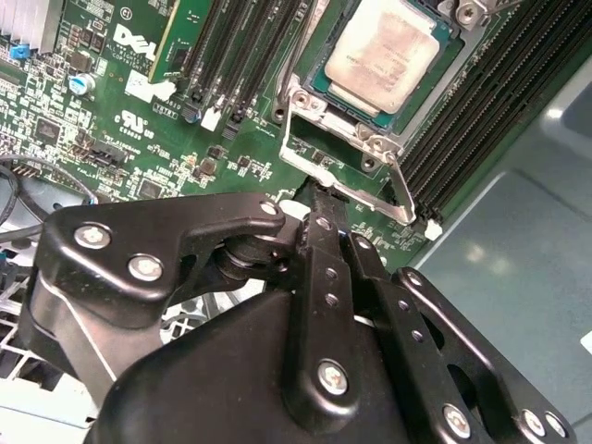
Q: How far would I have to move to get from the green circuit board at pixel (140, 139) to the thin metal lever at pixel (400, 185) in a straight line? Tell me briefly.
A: Best guess: 140 mm.
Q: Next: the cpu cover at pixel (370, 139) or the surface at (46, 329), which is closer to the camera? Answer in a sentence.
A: The surface at (46, 329) is closer to the camera.
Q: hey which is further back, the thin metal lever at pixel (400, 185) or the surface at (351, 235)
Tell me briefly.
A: The thin metal lever at pixel (400, 185), I'd say.
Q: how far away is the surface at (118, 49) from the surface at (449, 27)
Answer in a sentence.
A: I get 153 mm.
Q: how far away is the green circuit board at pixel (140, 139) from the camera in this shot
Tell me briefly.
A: Depth: 193 mm.
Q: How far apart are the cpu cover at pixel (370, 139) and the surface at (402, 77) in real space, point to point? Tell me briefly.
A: Somewhere around 33 mm.
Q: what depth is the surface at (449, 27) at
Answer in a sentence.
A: It's 166 mm away.
